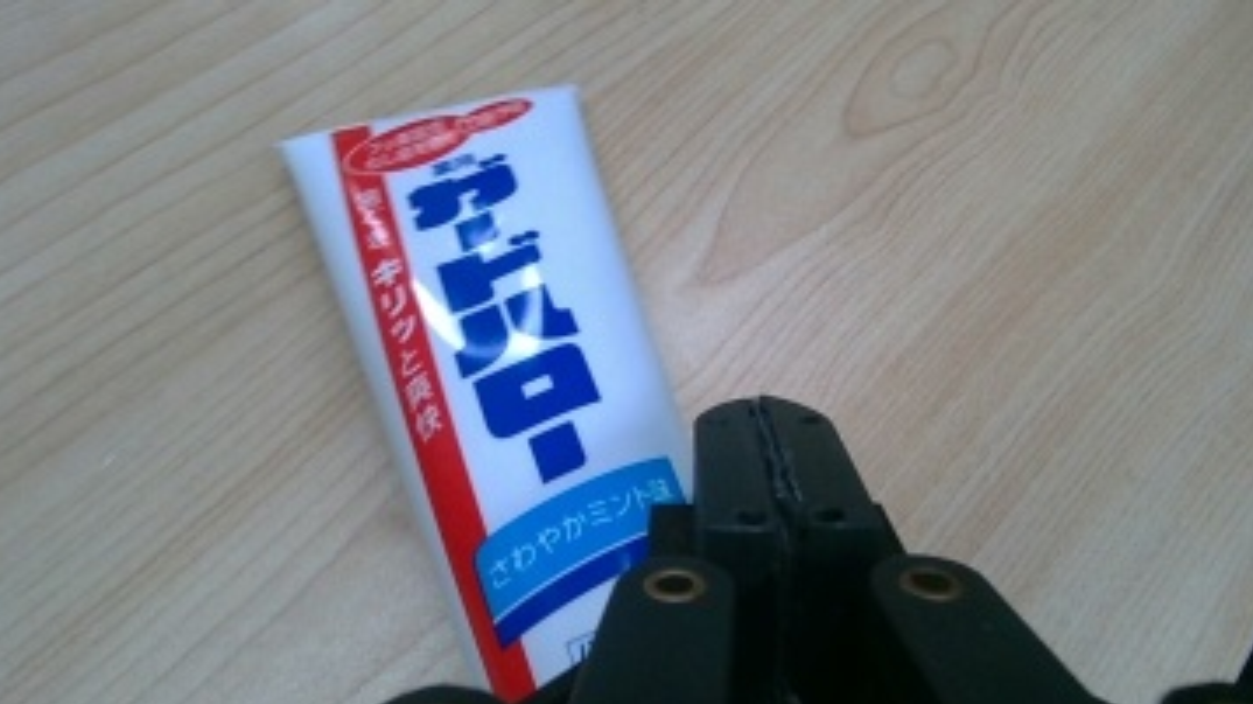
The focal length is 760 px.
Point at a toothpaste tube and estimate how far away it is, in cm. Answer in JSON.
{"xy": [460, 222], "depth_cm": 13.1}
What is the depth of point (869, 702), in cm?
7.6
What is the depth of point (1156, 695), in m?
0.141
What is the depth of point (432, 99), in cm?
16.8
